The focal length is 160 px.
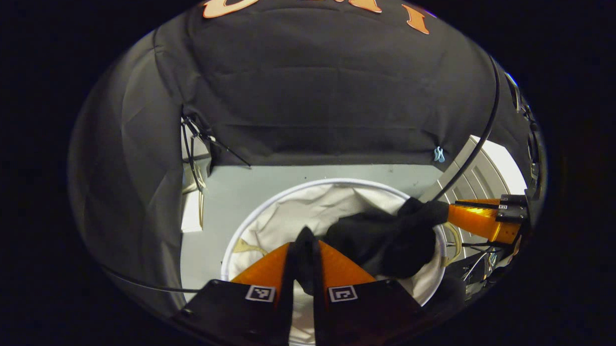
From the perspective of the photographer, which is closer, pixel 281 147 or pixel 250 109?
pixel 250 109

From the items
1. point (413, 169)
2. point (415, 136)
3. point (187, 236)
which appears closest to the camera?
point (187, 236)

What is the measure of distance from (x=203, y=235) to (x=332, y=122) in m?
0.901

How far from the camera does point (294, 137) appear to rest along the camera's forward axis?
841mm

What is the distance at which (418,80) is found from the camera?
452 mm

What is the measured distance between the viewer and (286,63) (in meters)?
0.514

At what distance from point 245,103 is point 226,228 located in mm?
687

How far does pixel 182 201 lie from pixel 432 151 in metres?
1.681

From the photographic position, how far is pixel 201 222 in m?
0.631

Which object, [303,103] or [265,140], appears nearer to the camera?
[303,103]

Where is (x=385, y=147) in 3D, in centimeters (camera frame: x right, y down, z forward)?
(46.1, -17.1, 85.2)

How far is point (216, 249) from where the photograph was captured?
55.6cm

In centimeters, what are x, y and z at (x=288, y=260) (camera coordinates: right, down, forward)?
(-1.7, 8.6, 11.8)

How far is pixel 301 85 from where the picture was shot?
0.599 metres

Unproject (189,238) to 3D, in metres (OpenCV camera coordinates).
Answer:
(-0.593, 0.369, 0.568)

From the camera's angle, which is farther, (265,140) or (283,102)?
(265,140)

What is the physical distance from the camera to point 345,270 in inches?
3.98

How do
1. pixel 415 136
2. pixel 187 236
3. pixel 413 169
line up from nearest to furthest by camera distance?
1. pixel 187 236
2. pixel 415 136
3. pixel 413 169

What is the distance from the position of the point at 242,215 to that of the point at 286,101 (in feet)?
2.134

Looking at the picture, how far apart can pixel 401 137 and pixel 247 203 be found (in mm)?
930

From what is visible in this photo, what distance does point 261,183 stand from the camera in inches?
33.28

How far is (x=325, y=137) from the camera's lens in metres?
0.830

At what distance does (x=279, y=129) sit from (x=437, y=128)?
0.903 meters
